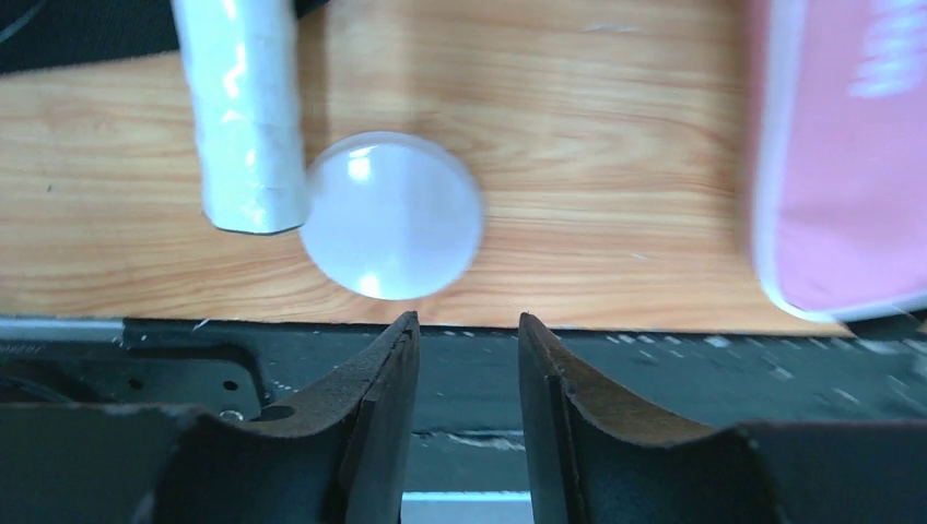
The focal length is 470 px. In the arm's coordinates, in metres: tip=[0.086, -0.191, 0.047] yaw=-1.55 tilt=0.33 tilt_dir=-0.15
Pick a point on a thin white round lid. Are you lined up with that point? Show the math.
Thin white round lid: at (390, 234)
Going straight down, the gripper lands at: (463, 265)
Gap right in the picture ≈ -0.026 m
Gap up in the picture ≈ 0.015 m
Picture right, in the arm's axes = (cos(yaw), sin(yaw)) = (cos(-1.55), sin(-1.55)) = (0.021, -1.000)
Picture up, in the arm's axes = (-sin(yaw), cos(yaw)) = (1.000, 0.021)
Move = gap right * picture right + gap up * picture up = -0.026 * (0.021, -1.000) + 0.015 * (1.000, 0.021) = (0.014, 0.026) m
Goal = tip + move = (0.086, -0.191) + (0.014, 0.026) = (0.100, -0.165) m
Distance to move = sqrt(0.014^2 + 0.026^2) = 0.030 m
Lined up (within 0.02 m)? 0.030 >= 0.02, so no
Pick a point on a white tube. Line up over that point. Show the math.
White tube: at (236, 33)
Going straight down, the gripper lands at: (463, 265)
Gap right in the picture ≈ -0.054 m
Gap up in the picture ≈ 0.082 m
Picture right, in the arm's axes = (cos(yaw), sin(yaw)) = (cos(-1.55), sin(-1.55)) = (0.021, -1.000)
Picture up, in the arm's axes = (-sin(yaw), cos(yaw)) = (1.000, 0.021)
Move = gap right * picture right + gap up * picture up = -0.054 * (0.021, -1.000) + 0.082 * (1.000, 0.021) = (0.081, 0.056) m
Goal = tip + move = (0.086, -0.191) + (0.081, 0.056) = (0.167, -0.135) m
Distance to move = sqrt(0.081^2 + 0.056^2) = 0.098 m
Lined up before the move (within 0.02 m)? 0.098 >= 0.02, so no
